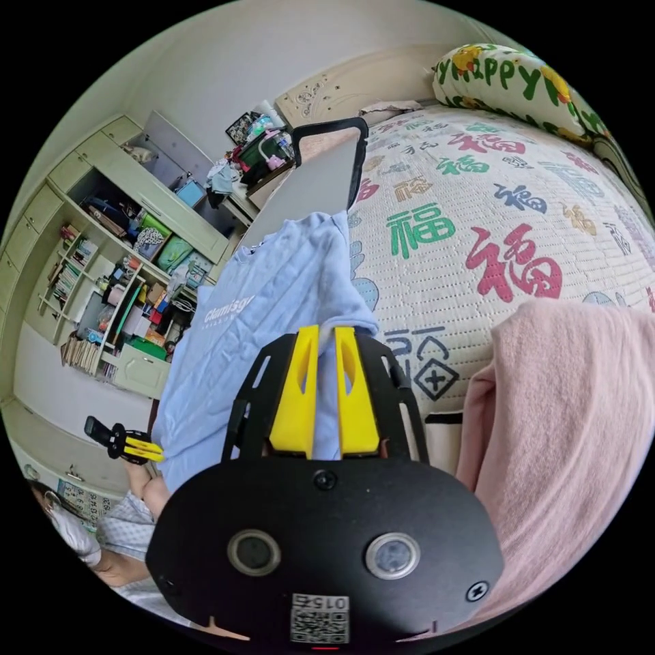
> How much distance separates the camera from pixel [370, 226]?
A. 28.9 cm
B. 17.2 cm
A.
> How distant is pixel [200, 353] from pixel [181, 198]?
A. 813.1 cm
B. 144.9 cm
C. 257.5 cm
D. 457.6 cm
C.
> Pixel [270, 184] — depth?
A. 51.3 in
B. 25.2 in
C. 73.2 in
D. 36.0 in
A.
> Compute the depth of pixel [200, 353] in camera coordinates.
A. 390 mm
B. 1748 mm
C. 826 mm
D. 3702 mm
A.
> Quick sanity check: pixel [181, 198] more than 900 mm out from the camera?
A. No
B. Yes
B.
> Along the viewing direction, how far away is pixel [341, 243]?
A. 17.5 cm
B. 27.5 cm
B.
